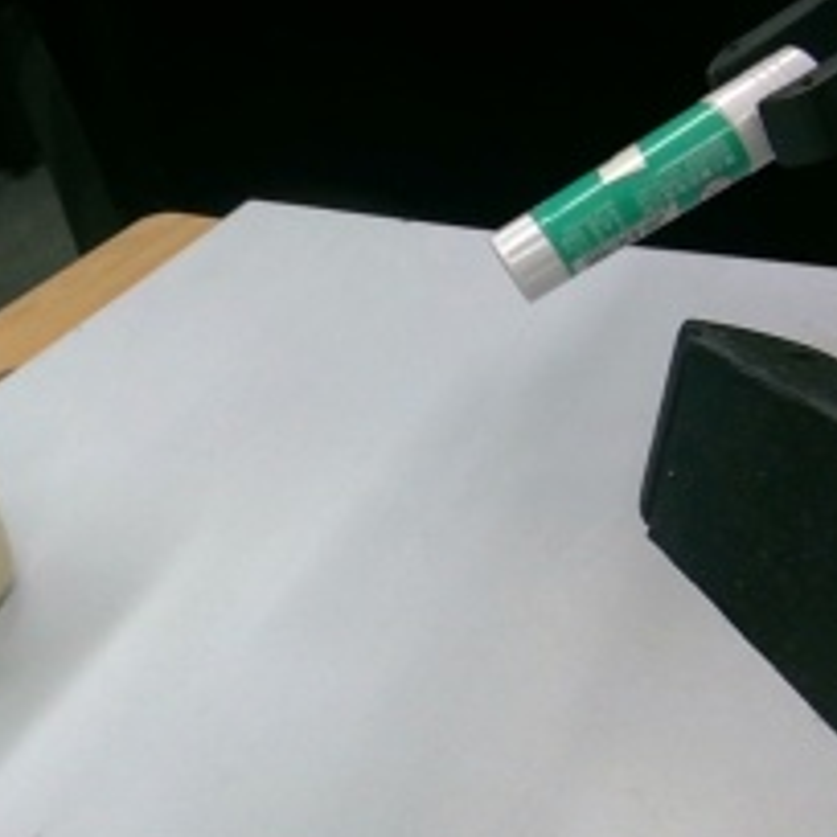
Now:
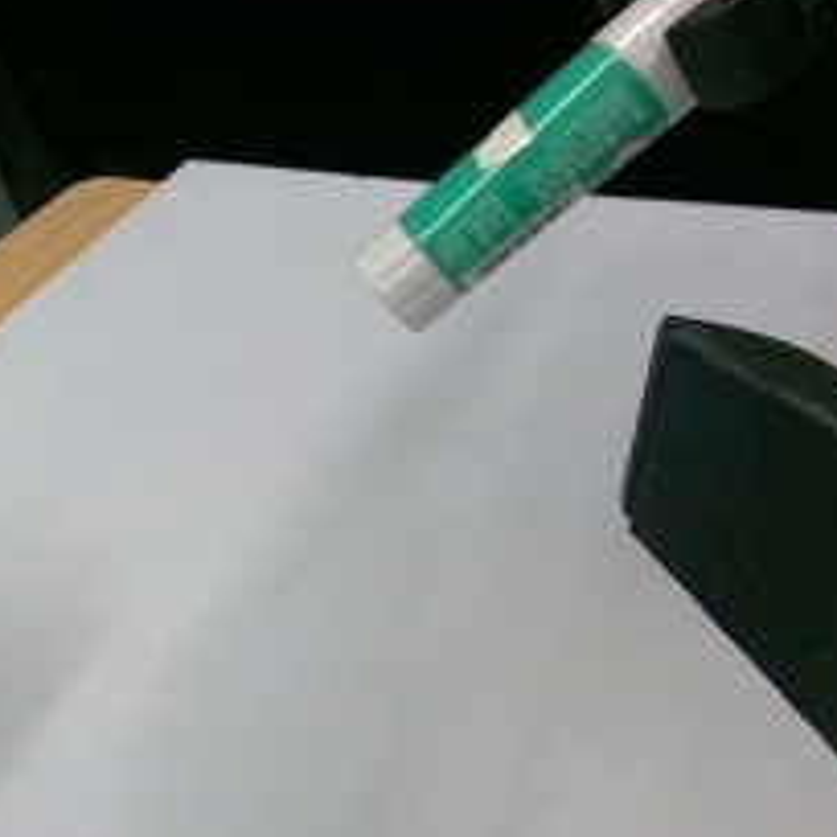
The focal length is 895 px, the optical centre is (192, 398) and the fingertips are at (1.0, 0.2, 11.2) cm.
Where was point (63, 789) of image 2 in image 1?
[122, 695]
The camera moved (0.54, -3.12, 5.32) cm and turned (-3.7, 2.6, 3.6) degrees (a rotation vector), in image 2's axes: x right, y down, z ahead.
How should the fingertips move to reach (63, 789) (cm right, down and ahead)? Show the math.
Match in image 1: (122, 695)
Lens distortion: small
Corrected for the turn = (122, 695) rotated by (3.7, -2.6, -3.6) degrees = (99, 638)
Parallax in y = 638 − 789 = -151 px
Pixels from centre = 638 − 398 = 240 px
Depth = (focal length × move down − pixels from centre × move ahead) / parallax = (895 × (-3.12) − 240 × 5.32) / (-151) = (-2792.4 − 1276.8) / (-151) = -4069.2 / (-151) = 26.9 cm
Right of the camera = (x − centre x) × depth / focal length = (63 − 192) × 26.9 / 895 = -3.9 cm
Down from the camera = (y − centre y) × depth / focal length = (789 − 398) × 26.9 / 895 = 11.8 cm
From the fingertips = (right, down, depth) − fingertips = (-3.9, 11.8, 26.9) − (1.0, 0.2, 11.2) = (-4.9, 11.6, 15.7) cm
Between the fingers? no
